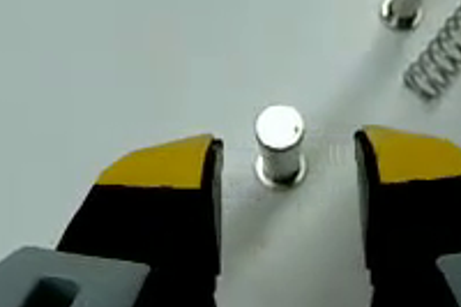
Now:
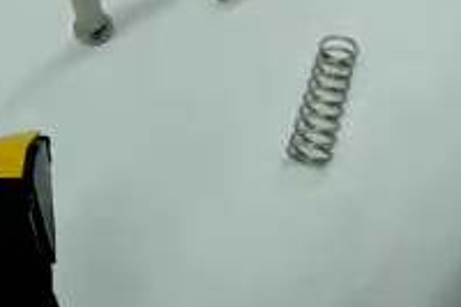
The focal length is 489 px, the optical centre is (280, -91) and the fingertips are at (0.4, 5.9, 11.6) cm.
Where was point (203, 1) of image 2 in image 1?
[405, 102]
